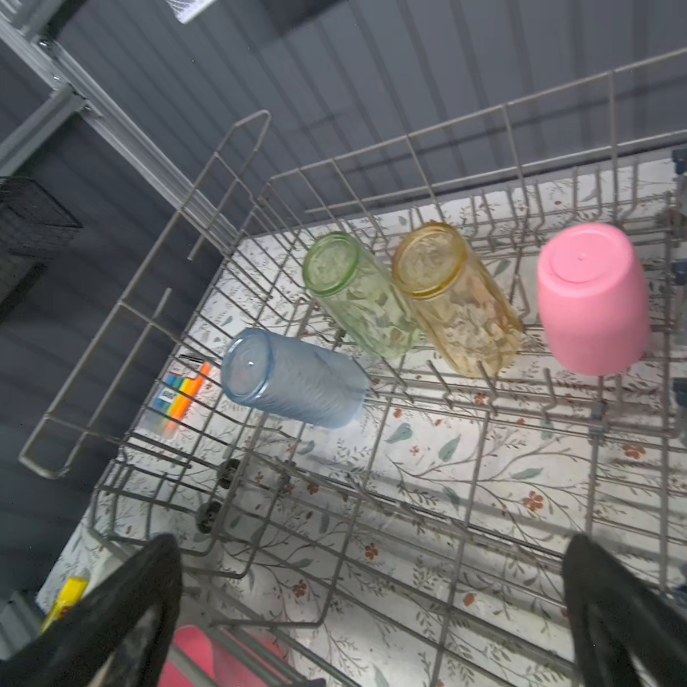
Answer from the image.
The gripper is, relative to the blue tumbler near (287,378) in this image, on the right.
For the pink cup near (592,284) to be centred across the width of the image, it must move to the left.
